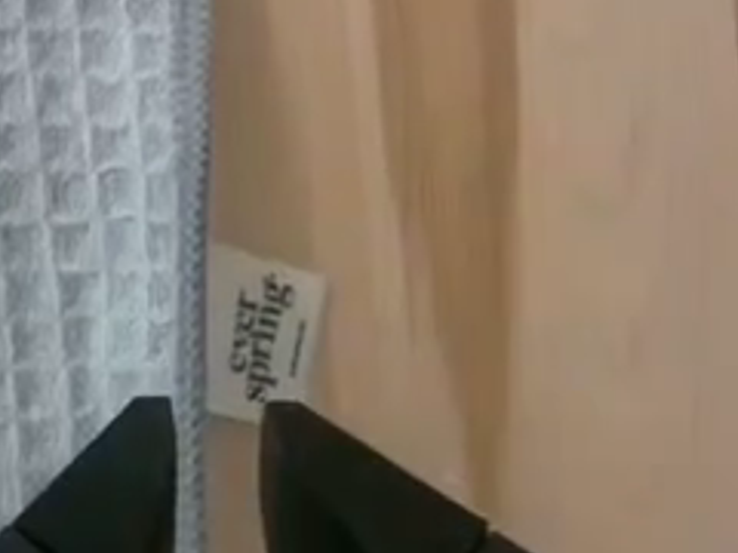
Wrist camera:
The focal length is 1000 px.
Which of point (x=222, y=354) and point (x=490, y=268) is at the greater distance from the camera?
point (x=490, y=268)
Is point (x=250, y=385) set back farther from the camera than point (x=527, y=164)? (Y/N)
N
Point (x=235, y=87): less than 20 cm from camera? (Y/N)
Y
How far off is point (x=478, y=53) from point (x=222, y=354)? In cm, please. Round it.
7 cm
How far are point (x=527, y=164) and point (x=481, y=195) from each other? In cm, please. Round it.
1 cm
